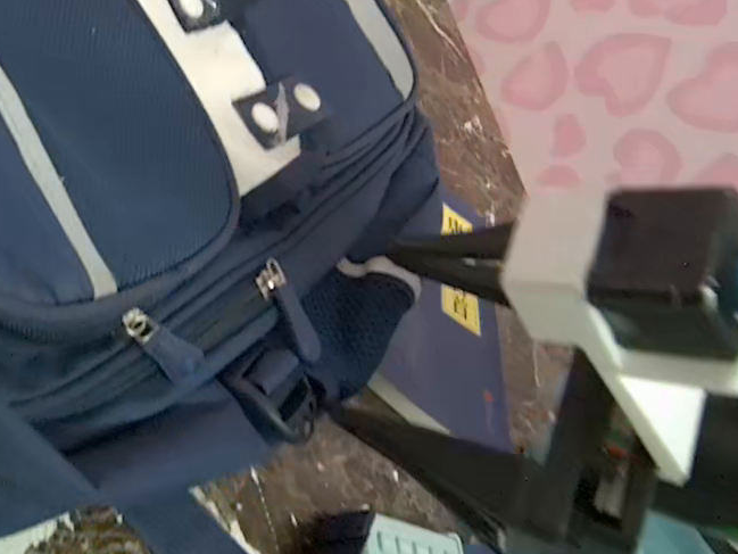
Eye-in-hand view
**Does the point at 703,96 or the point at 593,410 sit farther from the camera?**
the point at 703,96

**Report the depth value at the point at 656,331.**
roughly 21.8 cm

**Give the depth of the point at 373,315 relative to the camera.**
roughly 36.0 cm

**Depth to the point at 163,155, please.**
roughly 26.5 cm

**From where this photo was taken, how far away is the point at 707,55?**
roughly 79.6 cm

